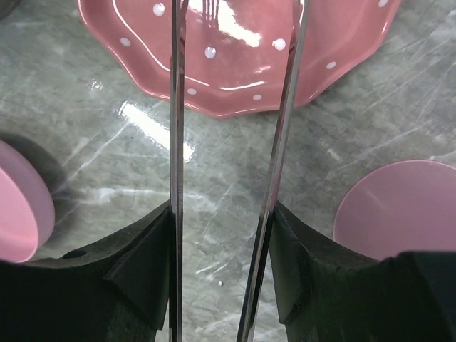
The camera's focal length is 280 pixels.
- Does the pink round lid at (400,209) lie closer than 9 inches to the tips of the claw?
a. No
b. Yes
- b
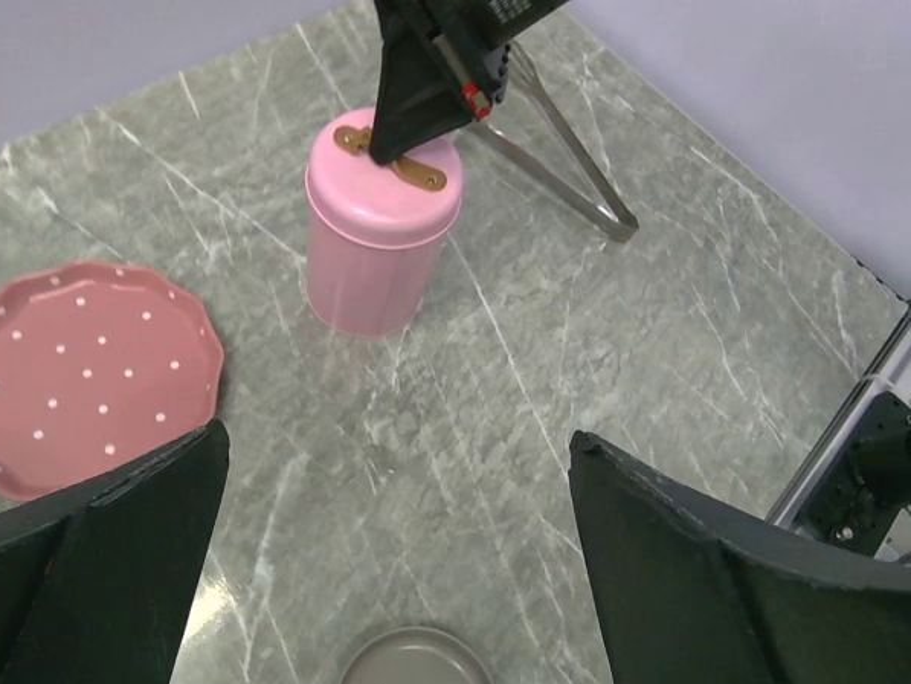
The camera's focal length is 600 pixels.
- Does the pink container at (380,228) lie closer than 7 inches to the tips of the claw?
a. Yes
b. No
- b
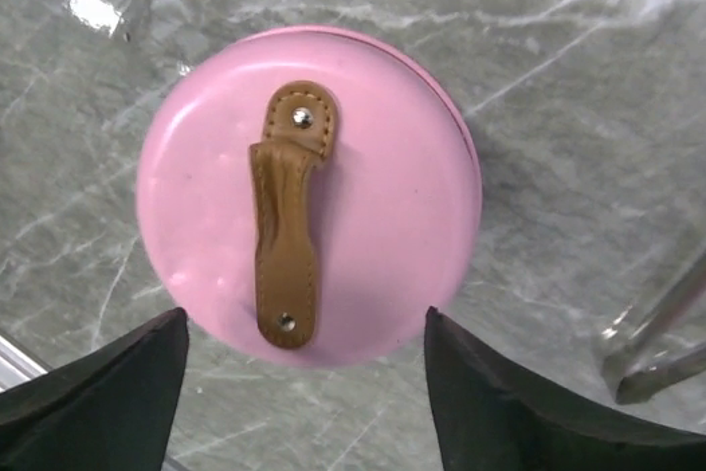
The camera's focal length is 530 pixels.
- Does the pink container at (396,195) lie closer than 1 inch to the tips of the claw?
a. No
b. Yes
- a
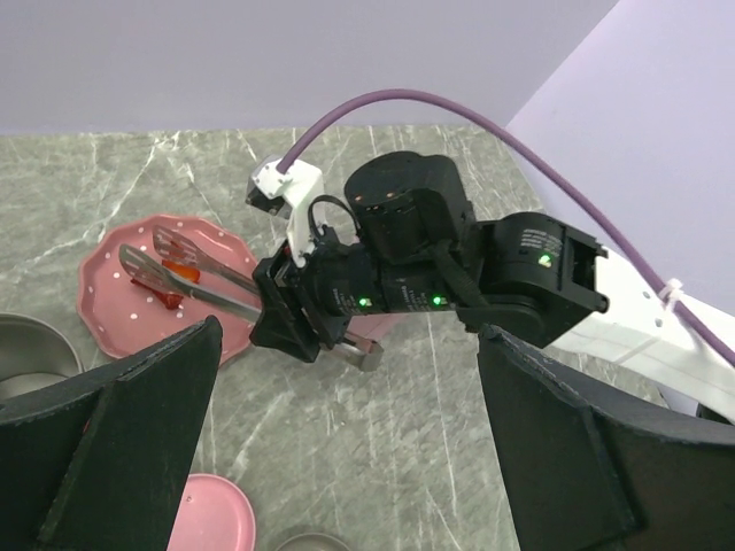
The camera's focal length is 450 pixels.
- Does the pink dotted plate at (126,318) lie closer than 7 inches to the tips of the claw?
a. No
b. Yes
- a
